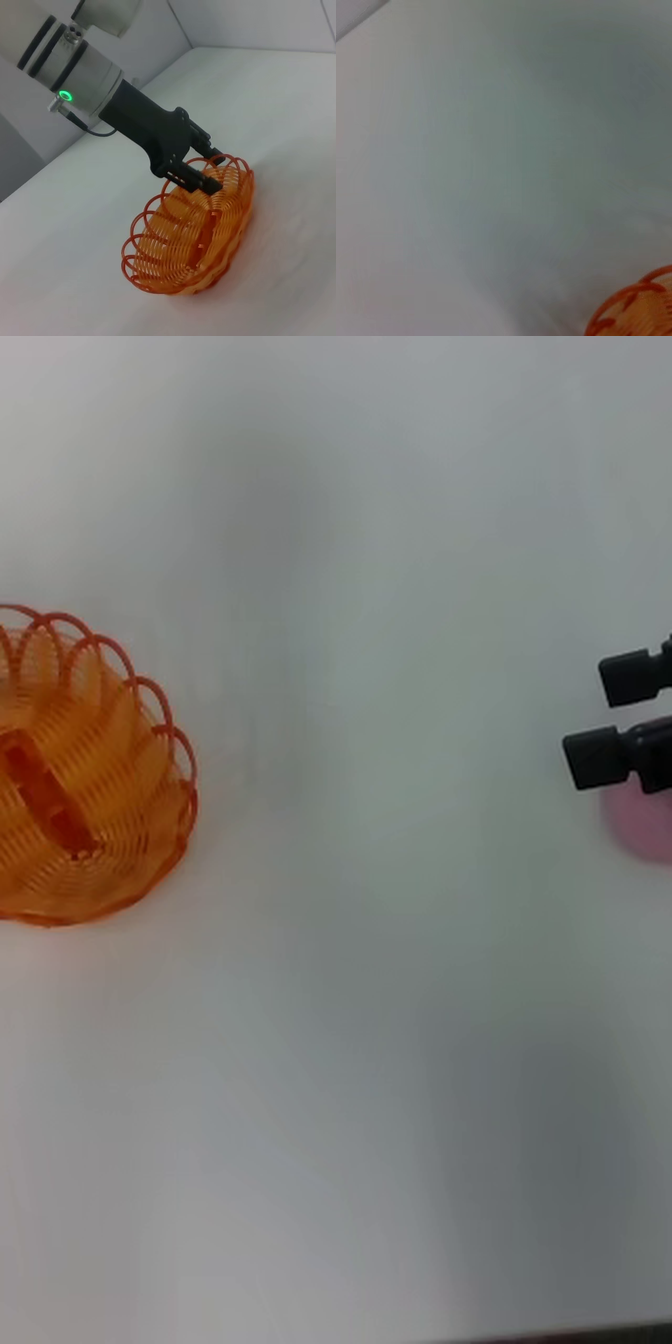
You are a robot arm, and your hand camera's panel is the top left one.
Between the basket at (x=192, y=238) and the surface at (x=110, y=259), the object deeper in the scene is the surface at (x=110, y=259).
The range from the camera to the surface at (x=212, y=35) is 96 centimetres.
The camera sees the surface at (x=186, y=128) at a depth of 47 centimetres.
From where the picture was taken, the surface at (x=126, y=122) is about 45 centimetres away.
